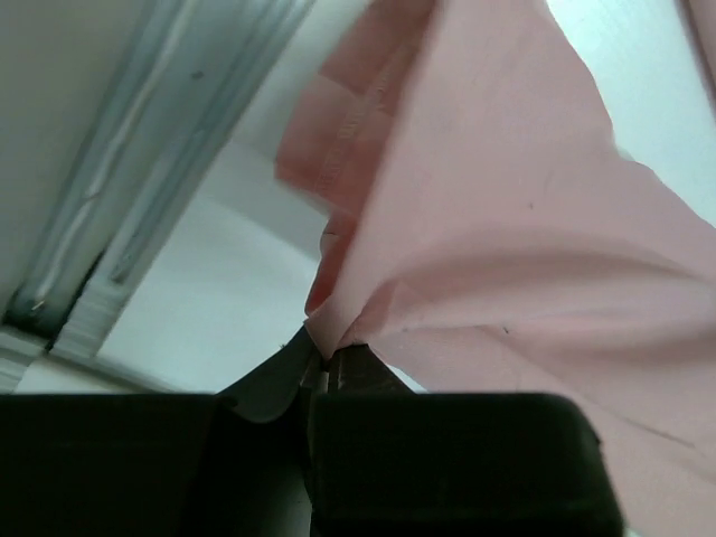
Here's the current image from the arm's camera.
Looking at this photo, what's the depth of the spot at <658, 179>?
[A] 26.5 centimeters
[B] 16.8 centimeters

[A]

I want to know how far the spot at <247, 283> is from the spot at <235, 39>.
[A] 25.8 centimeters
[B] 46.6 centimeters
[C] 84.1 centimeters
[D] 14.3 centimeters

[D]

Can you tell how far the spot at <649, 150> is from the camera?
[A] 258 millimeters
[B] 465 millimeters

[A]

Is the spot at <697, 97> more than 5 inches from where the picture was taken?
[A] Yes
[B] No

[A]

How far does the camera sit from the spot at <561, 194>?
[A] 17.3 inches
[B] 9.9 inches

[B]

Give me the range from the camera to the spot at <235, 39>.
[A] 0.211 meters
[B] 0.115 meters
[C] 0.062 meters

[A]

